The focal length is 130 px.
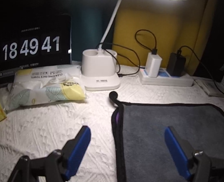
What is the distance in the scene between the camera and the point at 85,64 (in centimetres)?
30.9

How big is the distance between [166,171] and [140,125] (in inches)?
3.74

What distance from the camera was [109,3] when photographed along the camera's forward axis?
0.285m

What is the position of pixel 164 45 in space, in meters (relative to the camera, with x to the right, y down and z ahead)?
(0.161, -0.143, 0.346)

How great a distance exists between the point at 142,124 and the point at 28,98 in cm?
22.4

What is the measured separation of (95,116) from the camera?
9.04 inches

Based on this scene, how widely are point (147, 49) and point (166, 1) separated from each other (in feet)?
0.554

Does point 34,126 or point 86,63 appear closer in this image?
point 34,126

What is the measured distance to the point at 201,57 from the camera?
0.362 meters

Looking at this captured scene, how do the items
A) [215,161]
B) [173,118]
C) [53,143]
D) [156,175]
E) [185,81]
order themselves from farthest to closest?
[185,81]
[173,118]
[53,143]
[156,175]
[215,161]

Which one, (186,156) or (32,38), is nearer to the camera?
(186,156)

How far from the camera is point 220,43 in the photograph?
32.6cm

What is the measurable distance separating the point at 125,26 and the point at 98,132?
0.290m

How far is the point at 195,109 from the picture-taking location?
254 mm

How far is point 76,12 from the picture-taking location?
29.0 cm

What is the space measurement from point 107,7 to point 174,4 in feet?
0.620

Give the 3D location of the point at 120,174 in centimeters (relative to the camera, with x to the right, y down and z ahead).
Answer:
(0.8, 10.5, 13.1)

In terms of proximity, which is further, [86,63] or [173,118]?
[86,63]

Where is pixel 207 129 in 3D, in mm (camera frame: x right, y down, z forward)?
(202, 82, 199)

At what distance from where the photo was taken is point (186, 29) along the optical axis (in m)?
0.302

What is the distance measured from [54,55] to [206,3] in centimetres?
46.8

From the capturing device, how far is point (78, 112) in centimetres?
23.3

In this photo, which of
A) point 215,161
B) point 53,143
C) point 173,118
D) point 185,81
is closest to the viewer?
point 215,161
